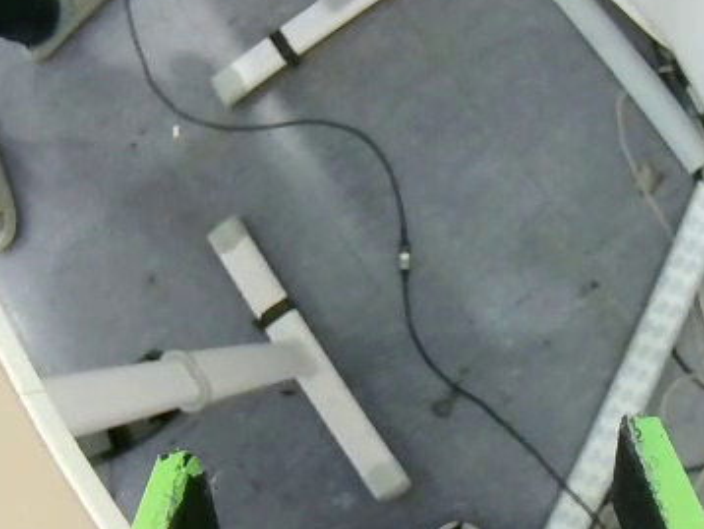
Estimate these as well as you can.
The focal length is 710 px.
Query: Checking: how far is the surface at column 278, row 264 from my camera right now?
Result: approx. 1206 millimetres
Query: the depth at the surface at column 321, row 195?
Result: approx. 1201 millimetres
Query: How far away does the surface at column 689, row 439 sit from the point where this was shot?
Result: approx. 1004 millimetres
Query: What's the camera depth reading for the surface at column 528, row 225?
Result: approx. 1114 millimetres
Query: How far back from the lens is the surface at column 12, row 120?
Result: approx. 1387 millimetres
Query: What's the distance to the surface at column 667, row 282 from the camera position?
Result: approx. 1019 millimetres
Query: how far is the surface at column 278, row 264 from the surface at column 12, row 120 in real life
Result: approx. 702 millimetres
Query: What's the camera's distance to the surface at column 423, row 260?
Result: approx. 1148 millimetres
